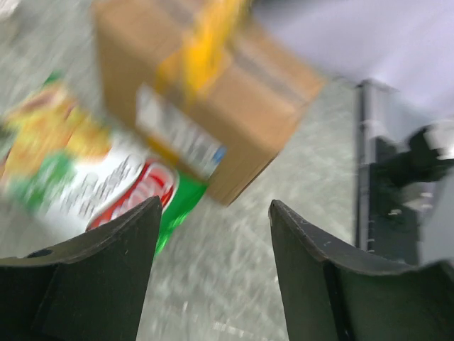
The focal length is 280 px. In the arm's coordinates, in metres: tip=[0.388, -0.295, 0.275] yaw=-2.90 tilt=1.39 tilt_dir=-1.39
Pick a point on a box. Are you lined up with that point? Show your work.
Box: at (238, 123)
Where the gripper would land if lowered vertically: (164, 273)
Gap right in the picture: about 0.040 m
Gap up in the picture: about 0.122 m
Picture right, in the arm's axes = (cos(yaw), sin(yaw)) = (cos(-2.90), sin(-2.90)) = (-0.971, -0.239)
Picture up, in the arm's axes = (-sin(yaw), cos(yaw)) = (0.239, -0.971)
Move = gap right * picture right + gap up * picture up = 0.040 * (-0.971, -0.239) + 0.122 * (0.239, -0.971) = (-0.010, -0.128) m
Target = tip + move = (0.388, -0.295) + (-0.010, -0.128) = (0.378, -0.423) m
Distance to move = sqrt((-0.010)^2 + (-0.128)^2) = 0.128 m
Lined up (within 0.02 m)? 0.128 >= 0.02, so no
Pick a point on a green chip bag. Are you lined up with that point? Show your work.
Green chip bag: at (78, 170)
Where the gripper would land if lowered vertically: (164, 273)
Gap right in the picture: about -0.113 m
Gap up in the picture: about 0.088 m
Picture right, in the arm's axes = (cos(yaw), sin(yaw)) = (cos(-2.90), sin(-2.90)) = (-0.971, -0.239)
Picture up, in the arm's axes = (-sin(yaw), cos(yaw)) = (0.239, -0.971)
Move = gap right * picture right + gap up * picture up = -0.113 * (-0.971, -0.239) + 0.088 * (0.239, -0.971) = (0.131, -0.058) m
Target = tip + move = (0.388, -0.295) + (0.131, -0.058) = (0.519, -0.353) m
Distance to move = sqrt(0.131^2 + (-0.058)^2) = 0.143 m
Lined up (within 0.02 m)? 0.143 >= 0.02, so no
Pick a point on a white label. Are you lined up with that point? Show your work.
White label: at (161, 120)
Where the gripper would land if lowered vertically: (164, 273)
Gap right in the picture: about -0.035 m
Gap up in the picture: about 0.172 m
Picture right, in the arm's axes = (cos(yaw), sin(yaw)) = (cos(-2.90), sin(-2.90)) = (-0.971, -0.239)
Picture up, in the arm's axes = (-sin(yaw), cos(yaw)) = (0.239, -0.971)
Move = gap right * picture right + gap up * picture up = -0.035 * (-0.971, -0.239) + 0.172 * (0.239, -0.971) = (0.075, -0.159) m
Target = tip + move = (0.388, -0.295) + (0.075, -0.159) = (0.463, -0.454) m
Distance to move = sqrt(0.075^2 + (-0.159)^2) = 0.176 m
Lined up (within 0.02 m)? 0.176 >= 0.02, so no
